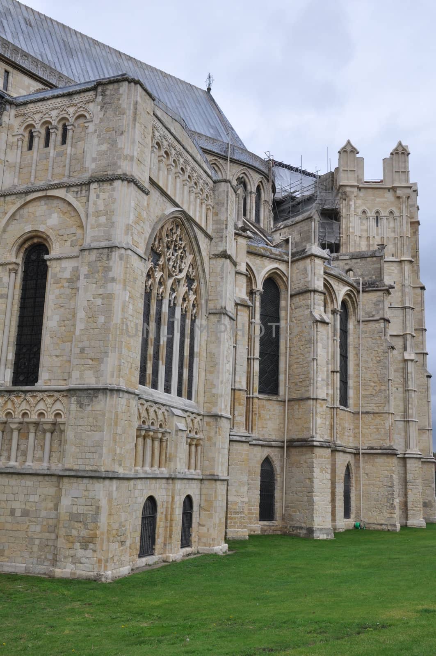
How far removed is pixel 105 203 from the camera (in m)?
16.0

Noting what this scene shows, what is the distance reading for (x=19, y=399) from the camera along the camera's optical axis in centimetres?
1582

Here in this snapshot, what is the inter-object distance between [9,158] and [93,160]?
270 centimetres

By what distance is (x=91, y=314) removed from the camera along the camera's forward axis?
15.5m

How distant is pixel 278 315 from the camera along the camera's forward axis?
94.3ft

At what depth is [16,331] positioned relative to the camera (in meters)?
16.7

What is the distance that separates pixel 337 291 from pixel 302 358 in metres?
5.40

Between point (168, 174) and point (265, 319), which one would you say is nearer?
point (168, 174)

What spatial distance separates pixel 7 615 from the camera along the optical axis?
36.4 feet

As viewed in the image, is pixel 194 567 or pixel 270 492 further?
pixel 270 492

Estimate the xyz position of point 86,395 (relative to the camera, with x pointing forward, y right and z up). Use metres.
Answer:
(15.05, -2.99, -1.54)

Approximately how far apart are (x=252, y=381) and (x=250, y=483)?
13.2 ft

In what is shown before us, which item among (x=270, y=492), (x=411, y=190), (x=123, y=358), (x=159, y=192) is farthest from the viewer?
(x=411, y=190)

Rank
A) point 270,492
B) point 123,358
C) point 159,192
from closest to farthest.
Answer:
1. point 123,358
2. point 159,192
3. point 270,492

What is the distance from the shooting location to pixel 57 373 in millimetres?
15648

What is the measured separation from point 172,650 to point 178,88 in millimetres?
32460

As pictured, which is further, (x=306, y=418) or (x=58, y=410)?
(x=306, y=418)

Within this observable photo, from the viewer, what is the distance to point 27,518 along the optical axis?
14945 mm

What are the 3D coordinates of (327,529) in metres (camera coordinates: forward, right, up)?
(25.69, 4.25, -7.85)

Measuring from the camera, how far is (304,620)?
10.6 meters

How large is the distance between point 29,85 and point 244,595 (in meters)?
17.2

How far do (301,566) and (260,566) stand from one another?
1.10 metres

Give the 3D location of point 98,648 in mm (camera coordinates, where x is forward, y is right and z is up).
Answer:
(9352, -1698, -4540)
